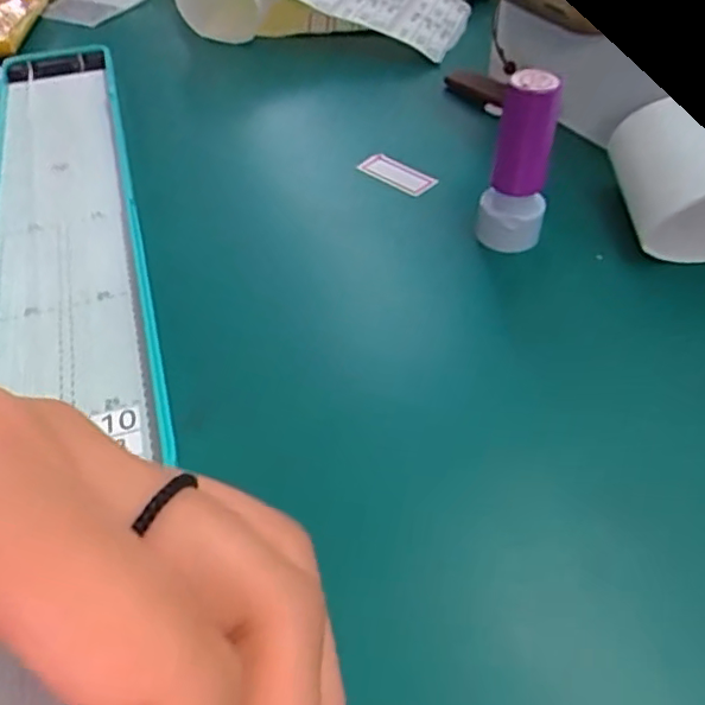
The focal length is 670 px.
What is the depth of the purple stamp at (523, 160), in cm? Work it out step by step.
Opposite edges: (542, 69), (500, 252)
Physical size: about 6.6 cm
Size in the image = sqrt((542 - 500)^2 + (252 - 69)^2) = 188 px
Distance from the camera = focal length * physical size / size in the image = 670 * 6.6 / 188 = 23.5 cm
